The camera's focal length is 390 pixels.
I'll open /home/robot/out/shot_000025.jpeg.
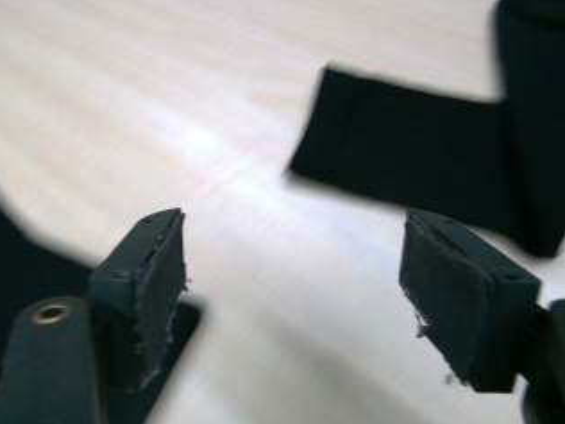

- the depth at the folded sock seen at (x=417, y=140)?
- approximately 0.190 m
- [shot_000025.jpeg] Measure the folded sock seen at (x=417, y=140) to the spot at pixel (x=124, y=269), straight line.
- approximately 0.159 m
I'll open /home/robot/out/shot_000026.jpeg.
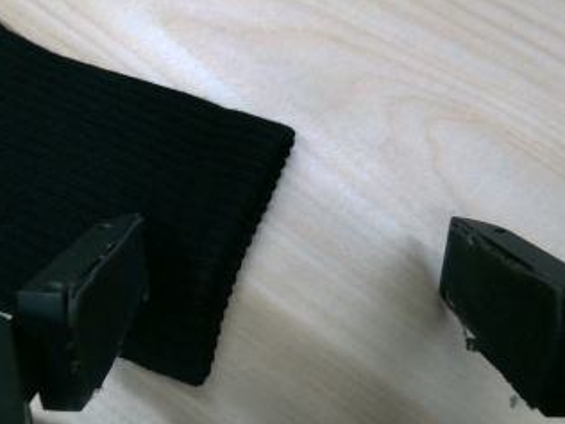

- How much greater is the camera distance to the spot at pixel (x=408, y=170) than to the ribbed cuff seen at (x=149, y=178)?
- approximately 0.023 m
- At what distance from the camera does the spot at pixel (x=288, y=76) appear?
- approximately 0.119 m
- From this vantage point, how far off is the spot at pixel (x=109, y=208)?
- approximately 0.090 m
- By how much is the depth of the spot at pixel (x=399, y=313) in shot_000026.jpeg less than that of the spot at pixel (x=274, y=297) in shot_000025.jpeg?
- 0.052 m
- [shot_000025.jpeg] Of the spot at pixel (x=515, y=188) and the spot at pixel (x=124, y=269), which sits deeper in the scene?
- the spot at pixel (x=515, y=188)
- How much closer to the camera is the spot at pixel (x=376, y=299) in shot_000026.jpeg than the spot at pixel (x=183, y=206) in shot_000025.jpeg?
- 0.074 m
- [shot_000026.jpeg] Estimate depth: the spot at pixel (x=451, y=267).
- approximately 0.087 m
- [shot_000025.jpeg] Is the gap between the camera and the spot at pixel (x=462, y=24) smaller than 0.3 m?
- yes
